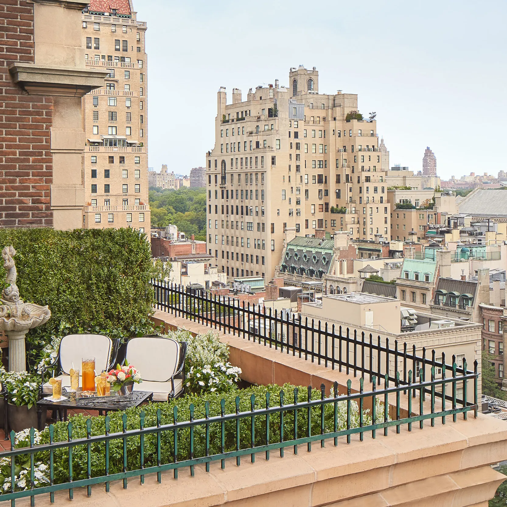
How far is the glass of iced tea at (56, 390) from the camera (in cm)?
810.9
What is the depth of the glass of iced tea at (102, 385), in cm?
810.9
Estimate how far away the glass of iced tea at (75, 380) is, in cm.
829.7
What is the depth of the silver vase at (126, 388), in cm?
814.1
